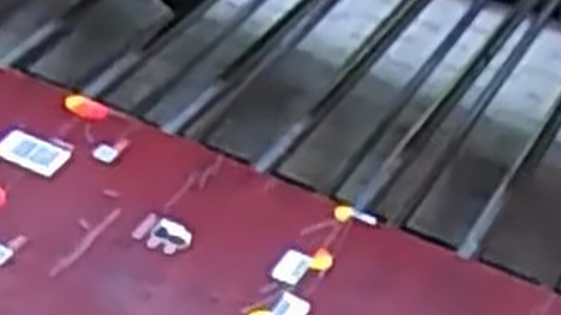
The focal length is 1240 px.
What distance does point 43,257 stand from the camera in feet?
2.028

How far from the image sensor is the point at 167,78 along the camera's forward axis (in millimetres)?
1588

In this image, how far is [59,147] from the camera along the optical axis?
2.233ft

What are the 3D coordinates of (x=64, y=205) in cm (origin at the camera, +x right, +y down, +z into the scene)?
(-11.4, 2.6, 64.9)

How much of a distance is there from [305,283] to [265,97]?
918 millimetres

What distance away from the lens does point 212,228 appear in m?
0.642

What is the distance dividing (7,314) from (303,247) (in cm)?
15.4

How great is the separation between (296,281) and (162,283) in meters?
0.066

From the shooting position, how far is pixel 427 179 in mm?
1382

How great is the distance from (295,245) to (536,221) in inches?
33.27

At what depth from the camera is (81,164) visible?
67.3cm

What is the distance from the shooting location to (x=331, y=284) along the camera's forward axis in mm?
616

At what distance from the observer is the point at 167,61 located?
1596 millimetres

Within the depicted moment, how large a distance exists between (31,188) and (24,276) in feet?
0.210

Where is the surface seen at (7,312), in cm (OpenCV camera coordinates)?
(-13.0, 7.4, 58.6)

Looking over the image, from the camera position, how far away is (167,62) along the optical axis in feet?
5.237

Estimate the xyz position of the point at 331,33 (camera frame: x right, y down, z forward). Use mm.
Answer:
(67, -165, 1650)

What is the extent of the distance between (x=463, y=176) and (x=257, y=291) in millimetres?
837

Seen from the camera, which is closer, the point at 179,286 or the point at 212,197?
the point at 179,286
